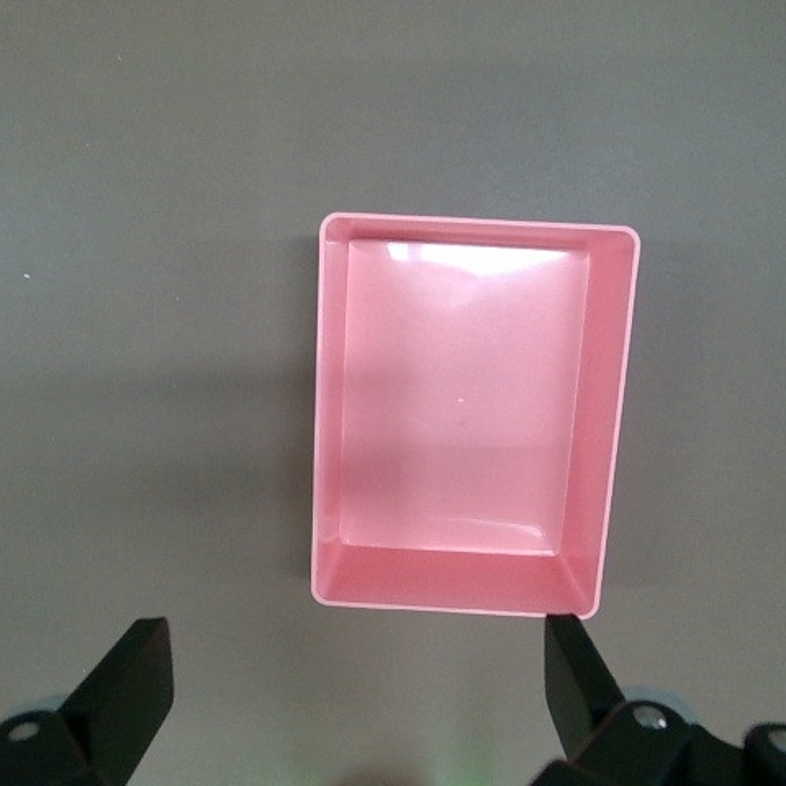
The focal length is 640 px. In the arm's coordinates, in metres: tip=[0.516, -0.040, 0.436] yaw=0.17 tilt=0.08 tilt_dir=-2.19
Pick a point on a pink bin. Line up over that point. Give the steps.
Pink bin: pixel (474, 343)
Where the gripper would land: (409, 379)
Error right in the image ≈ 0.060 m
Error up in the image ≈ 0.033 m
Image right, in the arm's axes = (cos(yaw), sin(yaw)) = (cos(0.17), sin(0.17)) = (0.986, 0.169)
Image up, in the arm's axes = (-sin(yaw), cos(yaw)) = (-0.169, 0.986)
Move = error right × image right + error up × image up = 0.060 × (0.986, 0.169) + 0.033 × (-0.169, 0.986) = (0.054, 0.043) m
New position = tip + move = (0.516, -0.040) + (0.054, 0.043) = (0.570, 0.003) m
Length of the move = √(0.054² + 0.043²) = 0.069 m
Lined up before the move (within 0.02 m)? 0.069 ≥ 0.02, so no
